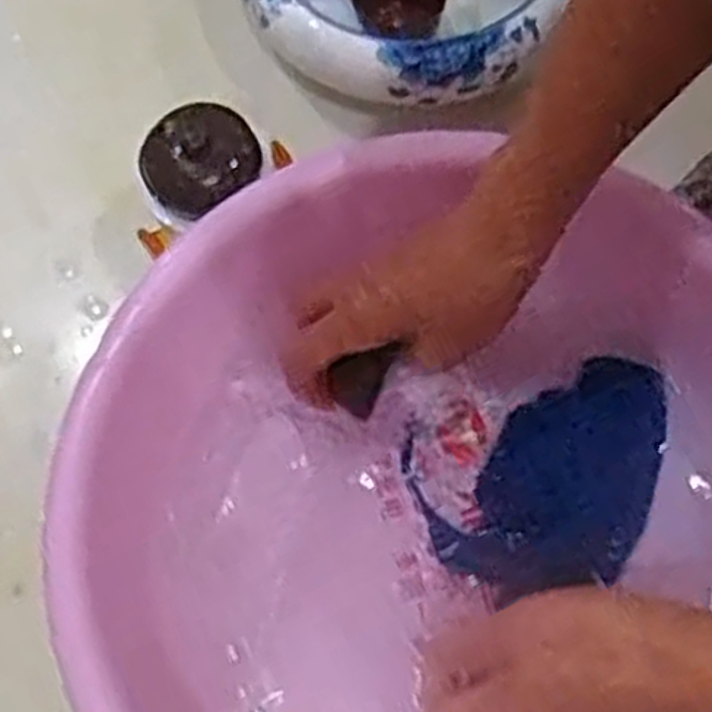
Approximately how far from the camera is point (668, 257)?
53.4 centimetres

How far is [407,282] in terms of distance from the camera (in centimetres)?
46.6

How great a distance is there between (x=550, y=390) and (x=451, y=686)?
16.0cm

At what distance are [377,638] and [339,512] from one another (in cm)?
6.1

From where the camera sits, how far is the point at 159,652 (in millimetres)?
497

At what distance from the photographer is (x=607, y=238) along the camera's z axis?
548 mm

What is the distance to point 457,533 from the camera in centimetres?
53.6

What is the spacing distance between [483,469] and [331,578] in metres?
0.092

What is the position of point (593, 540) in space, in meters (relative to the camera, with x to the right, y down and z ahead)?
(0.117, 0.089, 0.528)

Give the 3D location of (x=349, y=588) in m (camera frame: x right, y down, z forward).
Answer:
(-0.003, 0.112, 0.530)

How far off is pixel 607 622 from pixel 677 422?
0.159 metres

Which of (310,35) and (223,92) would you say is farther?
(223,92)

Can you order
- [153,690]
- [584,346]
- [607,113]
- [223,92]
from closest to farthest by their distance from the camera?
1. [607,113]
2. [153,690]
3. [584,346]
4. [223,92]

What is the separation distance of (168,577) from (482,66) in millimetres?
303

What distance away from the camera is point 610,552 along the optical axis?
52.7 centimetres

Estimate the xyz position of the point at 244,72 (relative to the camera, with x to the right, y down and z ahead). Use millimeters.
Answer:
(-67, -171, 632)

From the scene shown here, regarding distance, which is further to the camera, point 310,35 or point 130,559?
point 310,35

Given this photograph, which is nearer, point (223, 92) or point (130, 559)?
point (130, 559)

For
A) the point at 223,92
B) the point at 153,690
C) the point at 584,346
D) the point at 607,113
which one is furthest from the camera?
the point at 223,92

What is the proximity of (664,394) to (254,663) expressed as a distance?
0.782 feet

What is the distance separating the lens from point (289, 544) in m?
0.528

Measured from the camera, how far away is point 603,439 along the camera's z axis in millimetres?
542

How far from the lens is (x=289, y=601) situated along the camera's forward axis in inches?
20.57
